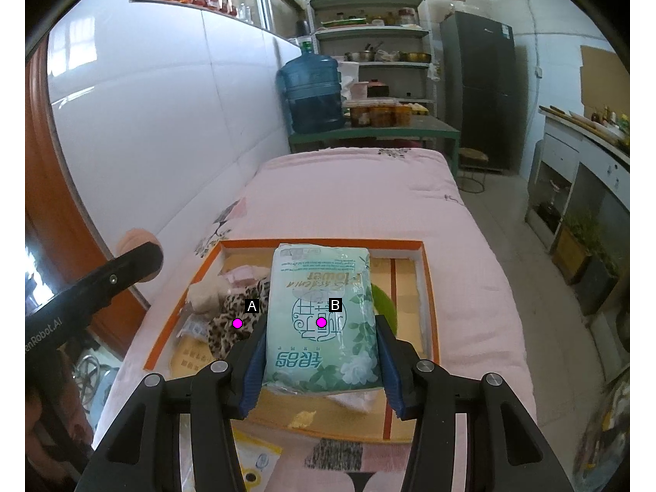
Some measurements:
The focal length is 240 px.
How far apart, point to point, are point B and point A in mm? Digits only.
129

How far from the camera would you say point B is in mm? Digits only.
98

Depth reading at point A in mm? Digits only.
194

